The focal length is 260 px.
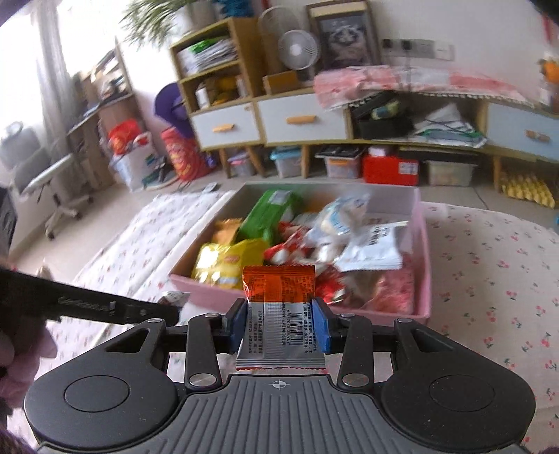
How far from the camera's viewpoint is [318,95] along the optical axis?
86.9cm

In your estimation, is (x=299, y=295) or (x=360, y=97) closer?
(x=299, y=295)

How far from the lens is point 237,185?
4.298 feet

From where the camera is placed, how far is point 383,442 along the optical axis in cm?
3.6

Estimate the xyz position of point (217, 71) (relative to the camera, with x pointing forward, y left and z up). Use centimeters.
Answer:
(108.7, 31.7, 85.2)

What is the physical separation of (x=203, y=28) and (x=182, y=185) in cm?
92.8

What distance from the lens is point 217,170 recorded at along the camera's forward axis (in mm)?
1516

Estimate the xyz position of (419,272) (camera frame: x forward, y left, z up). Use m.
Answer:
(0.228, -0.135, -0.031)

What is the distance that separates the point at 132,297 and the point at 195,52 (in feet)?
3.749

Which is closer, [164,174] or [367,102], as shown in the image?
[367,102]

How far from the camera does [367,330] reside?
3.20 inches

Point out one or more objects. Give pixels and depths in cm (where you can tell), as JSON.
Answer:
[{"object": "office chair", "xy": [41, 174]}, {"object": "pink box", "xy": [424, 264], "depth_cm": 21.3}]

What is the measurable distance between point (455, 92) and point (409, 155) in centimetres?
31.7

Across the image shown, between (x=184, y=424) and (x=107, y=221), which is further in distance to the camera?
(x=107, y=221)

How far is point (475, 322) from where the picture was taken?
18.9 centimetres

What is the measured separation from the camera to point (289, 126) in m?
1.019

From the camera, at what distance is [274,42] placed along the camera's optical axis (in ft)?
2.949

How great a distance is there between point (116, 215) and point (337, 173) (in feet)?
4.564
